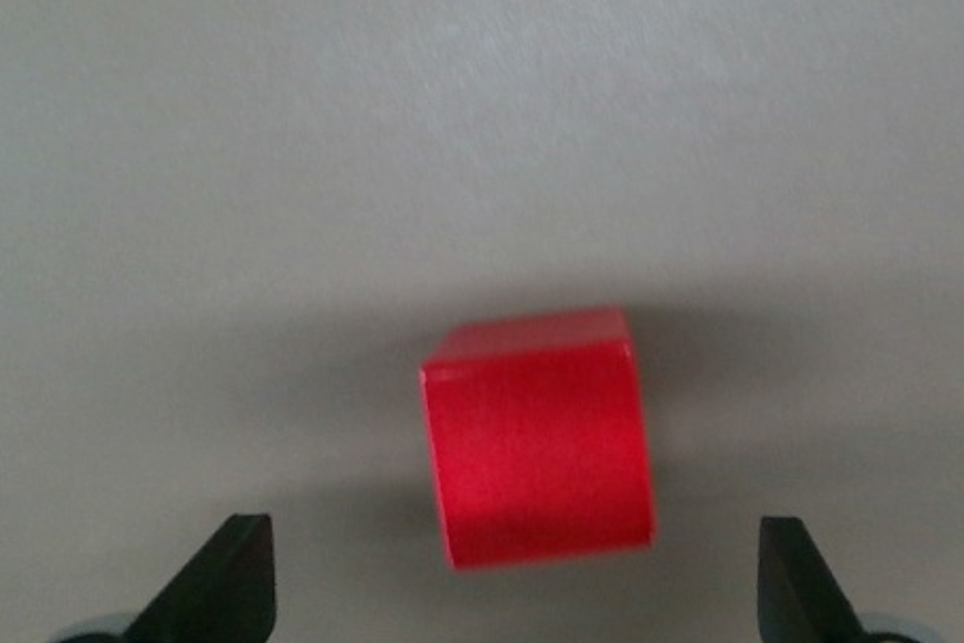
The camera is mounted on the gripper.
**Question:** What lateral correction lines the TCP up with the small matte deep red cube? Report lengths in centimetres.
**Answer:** right 0.2 cm

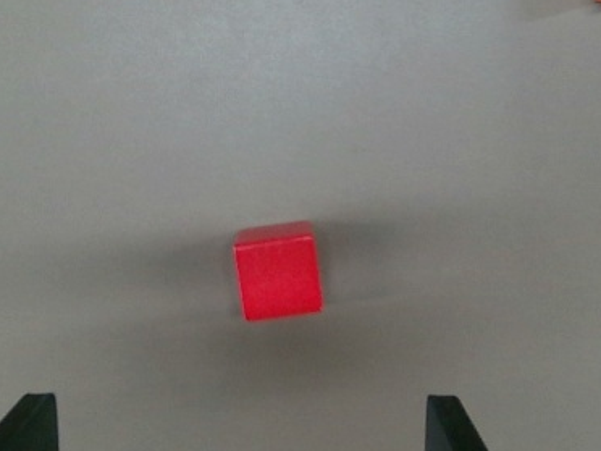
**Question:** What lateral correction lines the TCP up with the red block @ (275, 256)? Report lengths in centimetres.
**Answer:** right 0.6 cm

